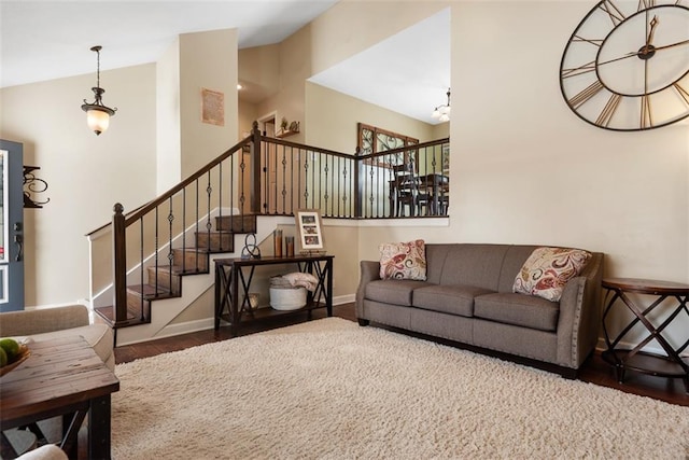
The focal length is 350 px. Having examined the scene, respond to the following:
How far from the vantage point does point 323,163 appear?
6.33 meters

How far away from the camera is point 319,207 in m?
6.09

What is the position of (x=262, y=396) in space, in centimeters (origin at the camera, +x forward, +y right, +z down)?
(212, -50, 100)

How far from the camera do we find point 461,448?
1.64 meters

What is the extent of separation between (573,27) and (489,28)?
2.81 feet

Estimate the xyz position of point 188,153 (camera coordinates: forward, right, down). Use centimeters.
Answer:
(461, -203, -100)

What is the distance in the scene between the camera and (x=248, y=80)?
6.30 metres

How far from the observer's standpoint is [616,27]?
2.94 m

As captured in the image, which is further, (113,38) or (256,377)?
(113,38)

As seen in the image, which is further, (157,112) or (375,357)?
(157,112)

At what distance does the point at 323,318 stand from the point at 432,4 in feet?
13.2

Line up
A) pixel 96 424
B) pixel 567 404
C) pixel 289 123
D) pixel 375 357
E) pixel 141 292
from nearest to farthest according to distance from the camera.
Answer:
pixel 96 424, pixel 567 404, pixel 375 357, pixel 141 292, pixel 289 123

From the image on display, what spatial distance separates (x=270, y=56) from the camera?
6.62 meters

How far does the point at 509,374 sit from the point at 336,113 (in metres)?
5.33

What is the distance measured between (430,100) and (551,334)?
5.73 metres

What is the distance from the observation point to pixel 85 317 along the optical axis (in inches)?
87.3

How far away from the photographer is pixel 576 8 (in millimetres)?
3160

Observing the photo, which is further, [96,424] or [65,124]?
[65,124]

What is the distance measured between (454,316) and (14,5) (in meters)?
4.38

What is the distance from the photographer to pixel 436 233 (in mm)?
4336

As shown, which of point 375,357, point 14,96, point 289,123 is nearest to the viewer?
point 375,357

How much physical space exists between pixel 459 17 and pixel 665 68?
7.01ft

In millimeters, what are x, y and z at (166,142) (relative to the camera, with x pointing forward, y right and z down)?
(4871, -2460, -1204)
